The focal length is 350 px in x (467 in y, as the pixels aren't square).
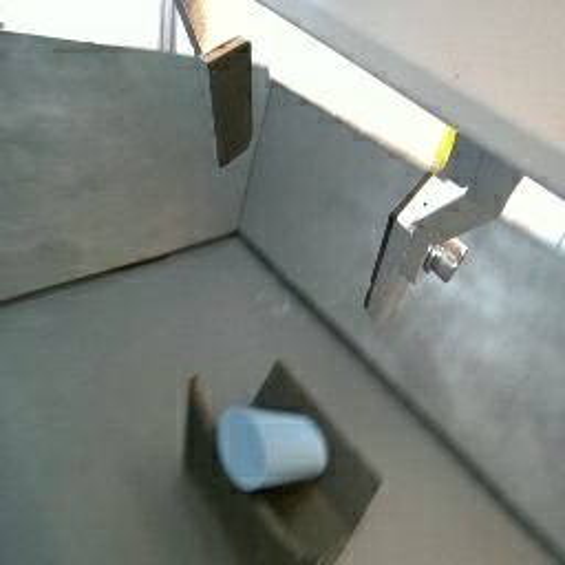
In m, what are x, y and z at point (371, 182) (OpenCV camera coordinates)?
(0.132, -0.106, 0.474)

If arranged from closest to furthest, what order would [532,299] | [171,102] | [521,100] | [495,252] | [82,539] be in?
[521,100] < [82,539] < [532,299] < [495,252] < [171,102]

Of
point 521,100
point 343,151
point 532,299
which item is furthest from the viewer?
point 343,151

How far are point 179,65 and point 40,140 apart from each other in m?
0.20

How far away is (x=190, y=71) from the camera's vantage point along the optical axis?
495mm

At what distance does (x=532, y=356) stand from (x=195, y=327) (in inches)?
14.01

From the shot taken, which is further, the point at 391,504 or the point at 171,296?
the point at 171,296

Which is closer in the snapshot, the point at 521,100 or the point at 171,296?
the point at 521,100

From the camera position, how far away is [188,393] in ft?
0.80

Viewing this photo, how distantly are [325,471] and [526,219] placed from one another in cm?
38.9

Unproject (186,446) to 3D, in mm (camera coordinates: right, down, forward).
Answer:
(-69, 94, 267)

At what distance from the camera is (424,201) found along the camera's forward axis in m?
0.10

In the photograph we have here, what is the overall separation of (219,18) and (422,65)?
7.9 centimetres

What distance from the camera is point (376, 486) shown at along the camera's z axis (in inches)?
10.60

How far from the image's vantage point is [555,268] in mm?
369

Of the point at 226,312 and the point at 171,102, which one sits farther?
the point at 171,102

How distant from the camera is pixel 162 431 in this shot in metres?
0.29

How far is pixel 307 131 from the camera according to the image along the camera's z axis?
1.764ft

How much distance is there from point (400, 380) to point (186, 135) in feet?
1.20

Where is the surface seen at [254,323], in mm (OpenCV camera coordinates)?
(-25, 34, 414)

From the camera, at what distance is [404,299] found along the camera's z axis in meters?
0.41

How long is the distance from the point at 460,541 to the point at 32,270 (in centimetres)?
44.9

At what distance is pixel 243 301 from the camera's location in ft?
1.43
